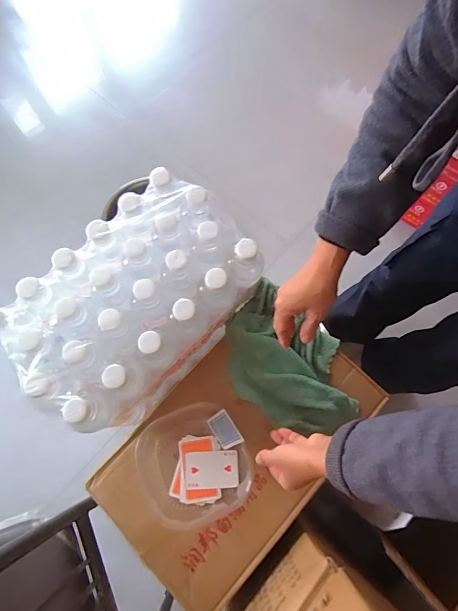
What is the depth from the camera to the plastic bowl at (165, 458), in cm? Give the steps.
Edges: (167, 414), (218, 518)
Physical span across the view ≈ 18.4 cm
Apparent span = √((218 − 167)² + (518 − 414)²) = 116 px
Focal length ≈ 360 px
Depth = focal length × physical span / apparent span = 360 × 18.4 / 116 = 57.1 cm
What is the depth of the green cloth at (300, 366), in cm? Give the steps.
Edges: (236, 312), (357, 418)
Physical span across the view ≈ 28.0 cm
Apparent span = √((357 − 236)² + (418 − 312)²) = 161 px
Depth = focal length × physical span / apparent span = 360 × 28.0 / 161 = 62.6 cm
